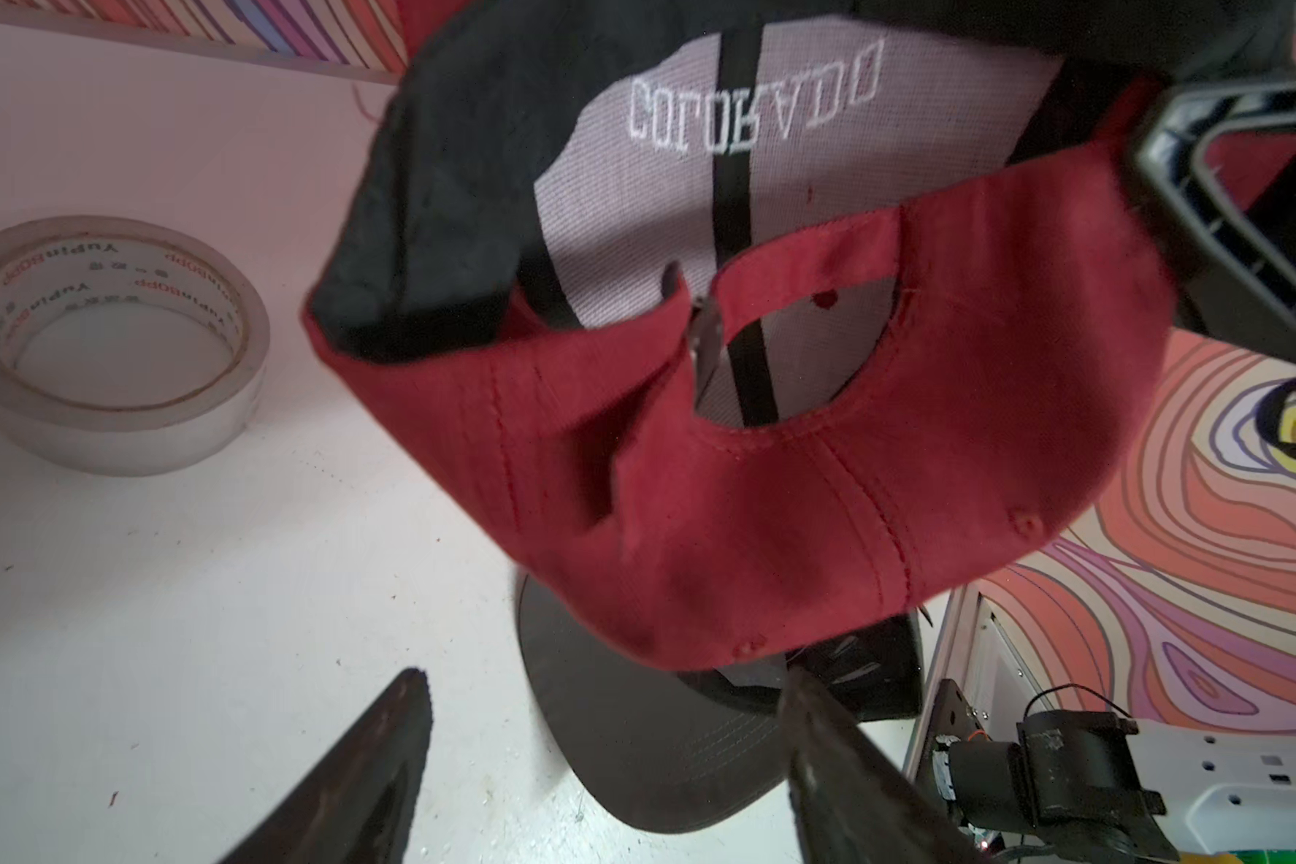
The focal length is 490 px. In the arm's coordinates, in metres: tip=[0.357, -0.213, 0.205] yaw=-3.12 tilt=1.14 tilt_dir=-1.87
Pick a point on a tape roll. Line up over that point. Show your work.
Tape roll: at (103, 344)
Where the gripper would land: (361, 731)
Error right in the image: about -0.152 m
Error up in the image: about 0.144 m
Image right, in the arm's axes = (cos(yaw), sin(yaw)) = (cos(-3.12), sin(-3.12)) = (-1.000, -0.022)
Image up, in the arm's axes = (-sin(yaw), cos(yaw)) = (0.022, -1.000)
Move = error right * image right + error up * image up = -0.152 * (-1.000, -0.022) + 0.144 * (0.022, -1.000) = (0.155, -0.141) m
Goal = tip + move = (0.357, -0.213) + (0.155, -0.141) = (0.512, -0.354) m
Distance to move = sqrt(0.155^2 + (-0.141)^2) = 0.210 m
Lined up before moving (within 0.02 m)? 0.210 >= 0.02, so no
